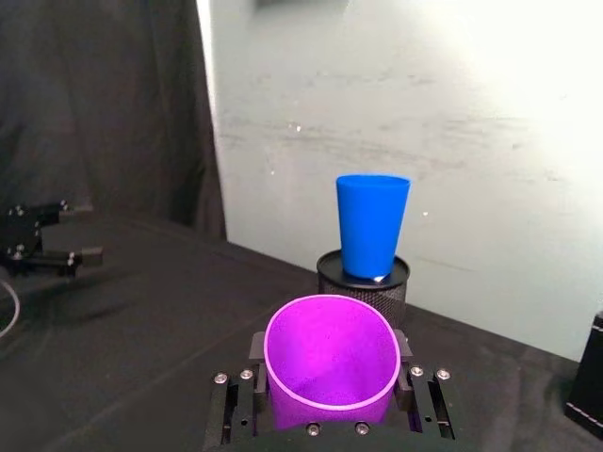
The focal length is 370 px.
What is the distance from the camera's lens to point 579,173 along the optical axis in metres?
0.532

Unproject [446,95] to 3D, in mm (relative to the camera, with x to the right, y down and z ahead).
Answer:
(246, -223, 626)

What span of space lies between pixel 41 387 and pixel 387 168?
0.626 m

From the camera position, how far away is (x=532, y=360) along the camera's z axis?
1.190 feet

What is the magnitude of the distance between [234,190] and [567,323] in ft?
2.707

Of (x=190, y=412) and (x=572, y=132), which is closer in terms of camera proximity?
(x=190, y=412)

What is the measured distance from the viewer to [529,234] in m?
0.595

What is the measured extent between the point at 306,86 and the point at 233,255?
0.428m

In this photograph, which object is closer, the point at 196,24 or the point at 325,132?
the point at 325,132

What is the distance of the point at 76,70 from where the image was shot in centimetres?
75.7

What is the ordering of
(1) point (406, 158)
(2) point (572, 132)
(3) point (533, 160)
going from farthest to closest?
1. (1) point (406, 158)
2. (3) point (533, 160)
3. (2) point (572, 132)

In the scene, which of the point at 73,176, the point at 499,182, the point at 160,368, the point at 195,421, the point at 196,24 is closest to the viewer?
the point at 195,421

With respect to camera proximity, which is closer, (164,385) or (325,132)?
(164,385)

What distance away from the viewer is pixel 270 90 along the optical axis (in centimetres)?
88.4

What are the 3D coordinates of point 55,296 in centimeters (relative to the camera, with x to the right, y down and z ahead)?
(-31.7, 9.0, 47.4)

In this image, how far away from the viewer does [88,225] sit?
74.9 centimetres

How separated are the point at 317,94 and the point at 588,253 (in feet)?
1.871

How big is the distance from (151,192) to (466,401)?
848 mm

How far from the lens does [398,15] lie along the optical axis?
0.646 metres

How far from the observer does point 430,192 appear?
686mm

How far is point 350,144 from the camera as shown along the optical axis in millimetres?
776

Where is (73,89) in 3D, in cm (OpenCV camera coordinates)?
(-47.2, -28.4, 76.2)

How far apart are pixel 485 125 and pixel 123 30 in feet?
2.504
